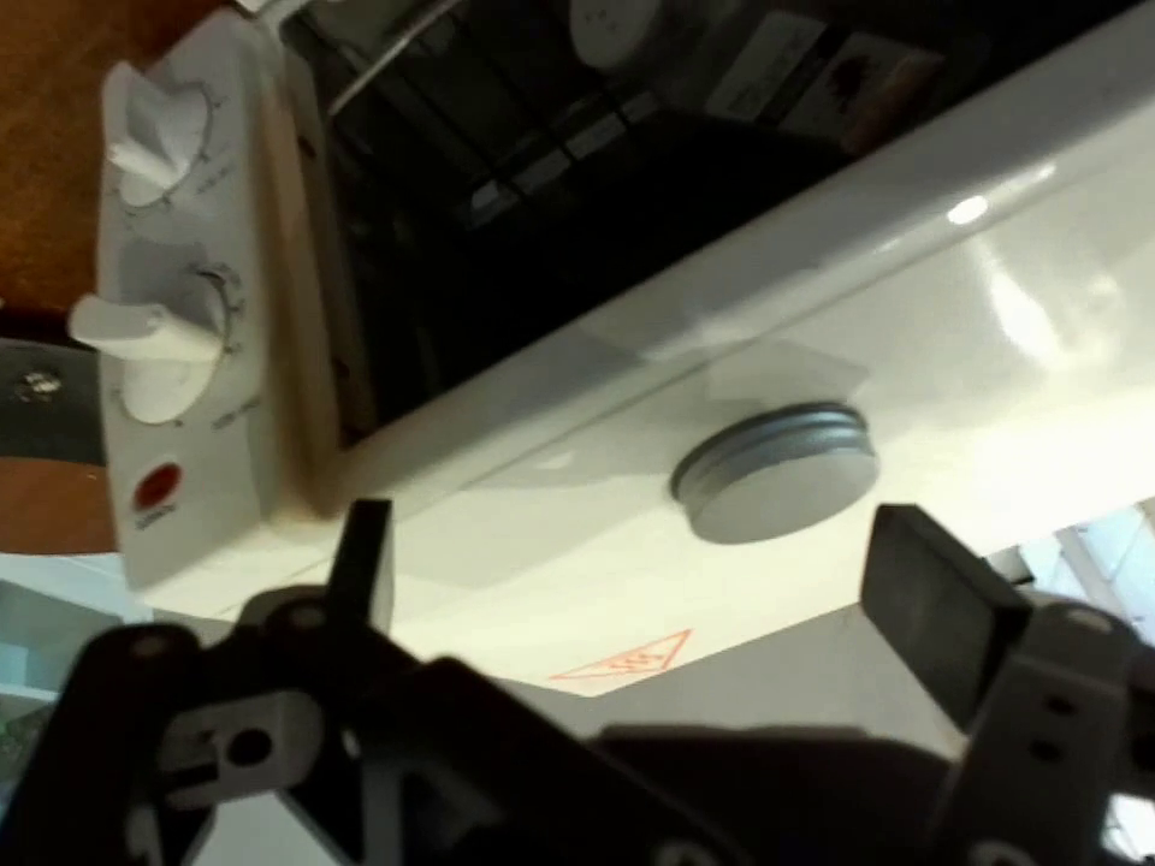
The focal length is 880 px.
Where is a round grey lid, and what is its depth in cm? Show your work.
Position in the image: (783, 494)
Endpoints: (678, 506), (871, 441)
Apparent size = sqrt((871 - 678)^2 + (506 - 441)^2) = 204 px
Real size ≈ 4.1 cm
Distance = focal length * real size / apparent size = 880 * 4.1 / 204 = 17.7 cm
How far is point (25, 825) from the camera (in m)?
0.08
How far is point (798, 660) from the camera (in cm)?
146.2
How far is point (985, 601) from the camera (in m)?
0.12
